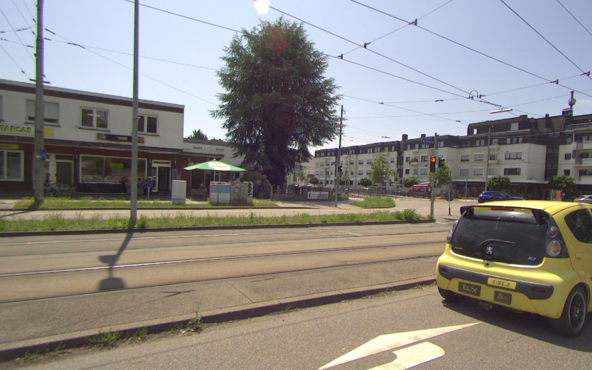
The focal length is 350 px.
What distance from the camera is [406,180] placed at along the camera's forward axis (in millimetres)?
75951

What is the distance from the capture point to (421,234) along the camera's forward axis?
436 inches

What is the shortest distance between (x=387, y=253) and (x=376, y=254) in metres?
0.26

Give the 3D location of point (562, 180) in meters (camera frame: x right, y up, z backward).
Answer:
(44.43, 0.76, -57.53)

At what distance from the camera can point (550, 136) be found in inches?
2517

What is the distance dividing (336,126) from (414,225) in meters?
28.7

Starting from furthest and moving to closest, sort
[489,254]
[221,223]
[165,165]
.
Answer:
[165,165], [221,223], [489,254]

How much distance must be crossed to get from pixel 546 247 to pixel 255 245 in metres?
5.66

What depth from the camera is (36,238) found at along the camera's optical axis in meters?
8.05

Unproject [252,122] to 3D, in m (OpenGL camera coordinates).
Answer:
(-4.77, 6.62, -38.71)

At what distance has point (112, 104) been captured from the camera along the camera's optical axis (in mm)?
24760

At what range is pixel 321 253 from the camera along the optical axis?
300 inches

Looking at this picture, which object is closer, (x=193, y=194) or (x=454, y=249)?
(x=454, y=249)

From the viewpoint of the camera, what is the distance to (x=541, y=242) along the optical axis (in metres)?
3.86

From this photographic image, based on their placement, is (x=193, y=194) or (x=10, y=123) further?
(x=193, y=194)

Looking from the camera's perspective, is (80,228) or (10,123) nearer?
(80,228)

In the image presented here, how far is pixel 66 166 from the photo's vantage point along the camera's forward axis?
2589cm

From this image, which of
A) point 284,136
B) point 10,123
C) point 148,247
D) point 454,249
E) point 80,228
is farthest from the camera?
point 284,136

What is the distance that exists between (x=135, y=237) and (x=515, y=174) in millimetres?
70194

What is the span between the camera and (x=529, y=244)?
3.95 meters

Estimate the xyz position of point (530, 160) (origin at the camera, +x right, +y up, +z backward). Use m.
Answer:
(42.65, 4.28, -62.91)

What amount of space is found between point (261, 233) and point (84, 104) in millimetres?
20448

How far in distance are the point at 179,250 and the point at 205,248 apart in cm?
53
